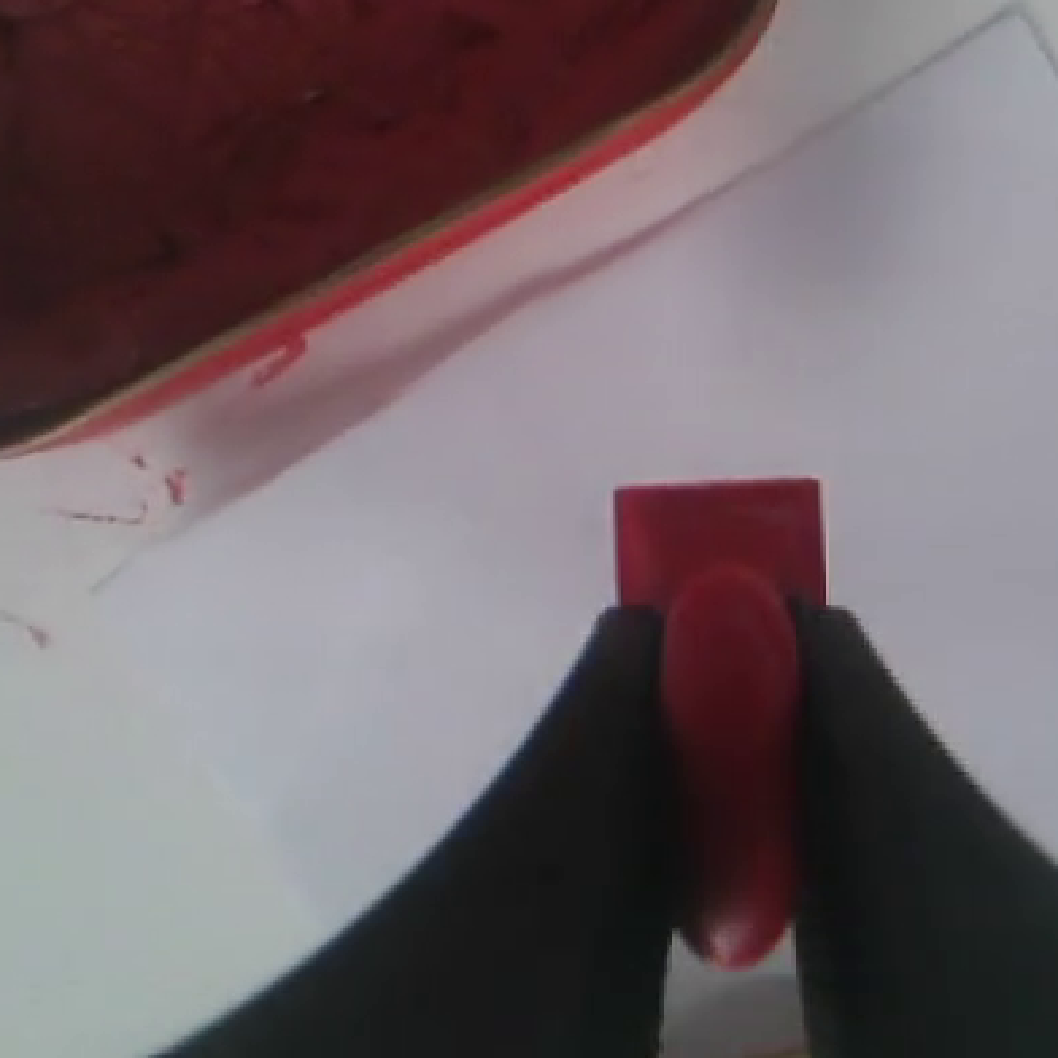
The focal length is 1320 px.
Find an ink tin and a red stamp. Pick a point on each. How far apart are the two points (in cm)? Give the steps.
Ink tin: pixel (255, 33), depth ≈ 17.9 cm
Red stamp: pixel (716, 546), depth ≈ 12.5 cm
Offset in the image plane ≈ 8.6 cm
Depth offset = 17.9 − 12.5 = 5.4 cm
Distance = √(offset in the image plane² + depth offset²) = √(8.6² + 5.4²) = 10.2 cm
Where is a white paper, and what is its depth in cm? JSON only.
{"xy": [981, 384], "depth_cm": 18.4}
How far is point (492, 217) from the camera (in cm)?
16.5
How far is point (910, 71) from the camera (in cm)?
18.9
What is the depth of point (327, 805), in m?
0.178
